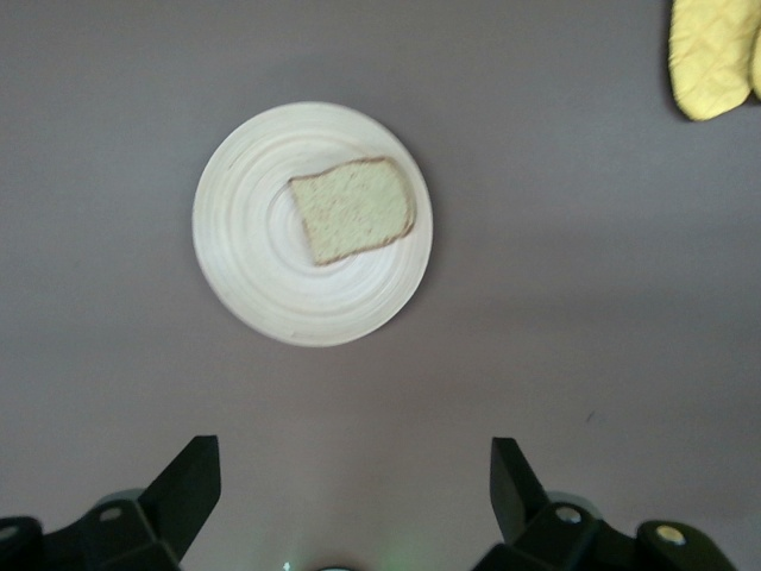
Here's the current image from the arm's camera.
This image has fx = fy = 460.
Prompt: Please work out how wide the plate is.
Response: 12.2 inches

